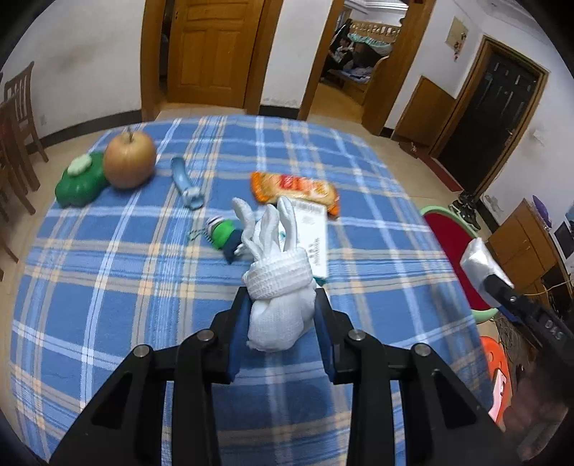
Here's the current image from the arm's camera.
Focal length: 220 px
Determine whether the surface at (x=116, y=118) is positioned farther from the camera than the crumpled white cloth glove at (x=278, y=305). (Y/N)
Y
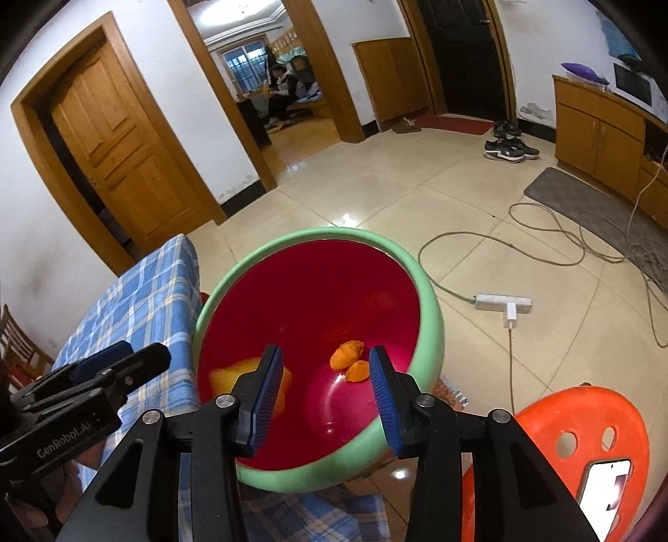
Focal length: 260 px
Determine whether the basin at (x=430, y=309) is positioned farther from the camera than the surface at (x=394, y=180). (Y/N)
N
